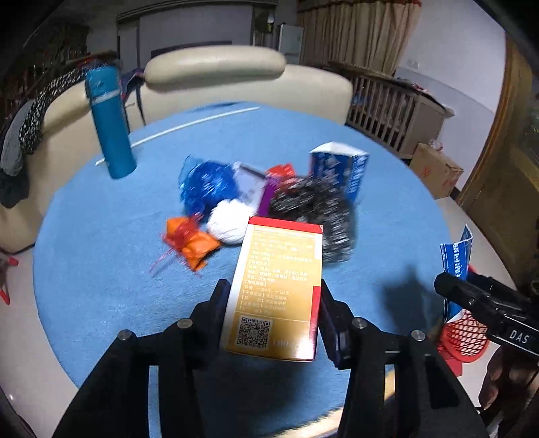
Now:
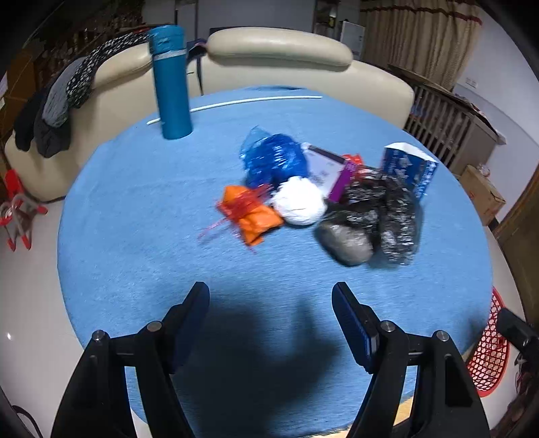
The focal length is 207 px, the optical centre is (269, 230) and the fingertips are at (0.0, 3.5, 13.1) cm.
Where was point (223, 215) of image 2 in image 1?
[169, 246]
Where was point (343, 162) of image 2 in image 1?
[265, 178]
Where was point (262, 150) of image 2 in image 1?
[194, 179]
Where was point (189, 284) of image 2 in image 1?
[150, 314]
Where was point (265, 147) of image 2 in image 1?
[195, 176]
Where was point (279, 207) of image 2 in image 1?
[214, 232]
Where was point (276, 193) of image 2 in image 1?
[209, 218]
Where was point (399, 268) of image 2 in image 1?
[339, 265]
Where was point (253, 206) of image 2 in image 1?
[191, 234]
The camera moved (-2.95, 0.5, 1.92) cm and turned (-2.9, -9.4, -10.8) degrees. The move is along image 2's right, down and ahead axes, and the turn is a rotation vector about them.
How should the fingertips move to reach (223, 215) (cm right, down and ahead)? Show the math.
In image 1: (169, 246)
Lens distortion: too large to triangulate
Estimated depth ≈ 22.0 cm
Right of the camera ≈ -5.0 cm
Down from the camera ≈ -1.7 cm
Offset = (right, down, depth) - fingertips = (-5.0, -1.7, 22.0) - (0.0, 3.5, 13.1) = (-5.0, -5.2, 8.9) cm
If I closed now, would that point be between the fingertips? no
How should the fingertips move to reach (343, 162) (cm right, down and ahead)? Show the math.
In image 1: (265, 178)
Lens distortion: too large to triangulate
Estimated depth ≈ 17.9 cm
Right of the camera ≈ 7.0 cm
Down from the camera ≈ -6.4 cm
Offset = (right, down, depth) - fingertips = (7.0, -6.4, 17.9) - (0.0, 3.5, 13.1) = (7.0, -9.9, 4.8) cm
If I closed now, would that point be between the fingertips? no
